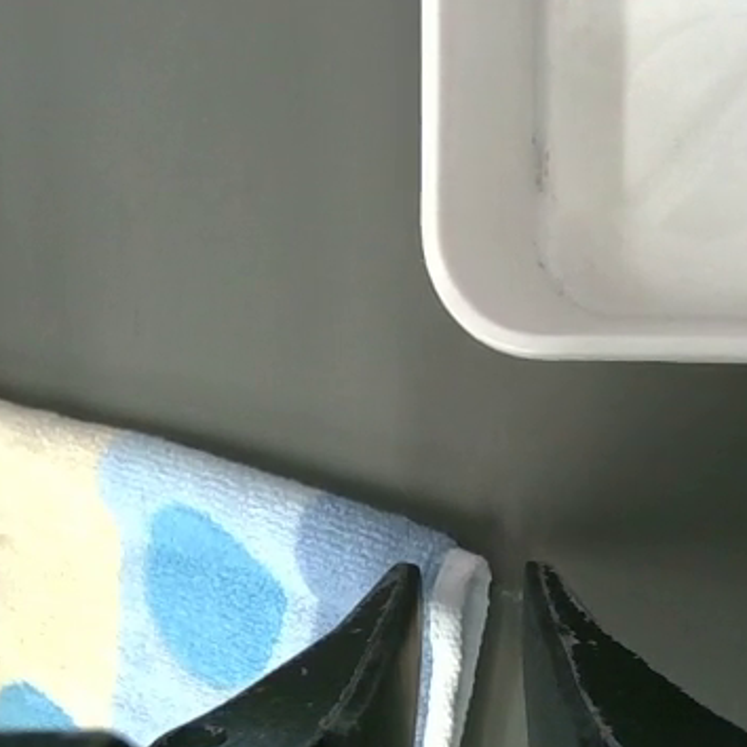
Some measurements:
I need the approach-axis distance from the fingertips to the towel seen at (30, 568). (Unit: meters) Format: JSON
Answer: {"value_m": 0.05}
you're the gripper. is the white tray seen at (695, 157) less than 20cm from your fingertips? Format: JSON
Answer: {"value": true}
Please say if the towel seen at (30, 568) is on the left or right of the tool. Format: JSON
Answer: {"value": "left"}
